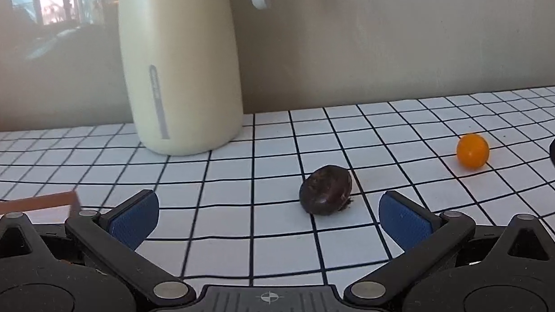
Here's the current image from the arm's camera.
**Question:** To grasp the dark brown wrinkled fruit at pixel <326, 190>, what opening width is needed? Measure in cm. Format: JSON
**Answer:** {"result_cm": 4.0}

**Question:** What's the distance to the tall cream thermos jug at pixel <178, 49> from the camera position? Measure in cm. Format: JSON
**Answer:** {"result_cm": 31.8}

**Question:** What's the depth to the dark brown wrinkled fruit at pixel <326, 190>? Measure in cm. Format: JSON
**Answer:** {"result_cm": 24.6}

**Question:** Using depth, how far is the dark brown wrinkled fruit at pixel <326, 190> from the orange fruit at pixel <473, 151>? Measure in cm. Format: JSON
**Answer:** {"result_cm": 15.2}

